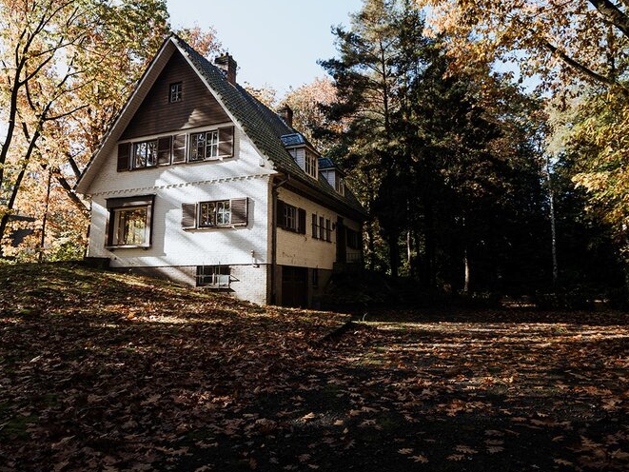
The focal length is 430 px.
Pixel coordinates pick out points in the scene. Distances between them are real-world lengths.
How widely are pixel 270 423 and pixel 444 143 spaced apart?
61.8 feet

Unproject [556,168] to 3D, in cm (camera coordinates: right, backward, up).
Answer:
(1578, -2803, 442)

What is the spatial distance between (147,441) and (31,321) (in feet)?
23.6

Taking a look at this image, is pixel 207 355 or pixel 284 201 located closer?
pixel 207 355

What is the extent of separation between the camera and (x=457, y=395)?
5875mm

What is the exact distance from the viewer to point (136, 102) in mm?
19589

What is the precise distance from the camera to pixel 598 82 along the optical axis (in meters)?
12.7

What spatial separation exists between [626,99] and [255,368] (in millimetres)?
10682

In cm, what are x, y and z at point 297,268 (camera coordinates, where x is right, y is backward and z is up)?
(-80, -1978, -147)

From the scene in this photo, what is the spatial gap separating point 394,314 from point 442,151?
28.1ft

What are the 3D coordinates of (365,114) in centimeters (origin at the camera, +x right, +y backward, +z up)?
(340, -2822, 810)

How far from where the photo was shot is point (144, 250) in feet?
61.8

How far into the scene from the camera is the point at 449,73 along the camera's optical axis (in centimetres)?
1393

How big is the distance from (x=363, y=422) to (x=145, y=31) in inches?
971

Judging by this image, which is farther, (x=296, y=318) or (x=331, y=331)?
(x=296, y=318)

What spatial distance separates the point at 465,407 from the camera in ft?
17.5

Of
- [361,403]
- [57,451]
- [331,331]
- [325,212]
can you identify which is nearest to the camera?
[57,451]

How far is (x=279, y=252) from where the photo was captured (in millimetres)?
17597

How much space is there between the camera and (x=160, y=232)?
61.1ft

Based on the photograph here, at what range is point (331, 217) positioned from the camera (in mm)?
24517

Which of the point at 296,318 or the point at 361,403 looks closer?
the point at 361,403

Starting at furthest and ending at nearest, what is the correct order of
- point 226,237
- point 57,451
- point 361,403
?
point 226,237 → point 361,403 → point 57,451

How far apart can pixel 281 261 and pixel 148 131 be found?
860 cm
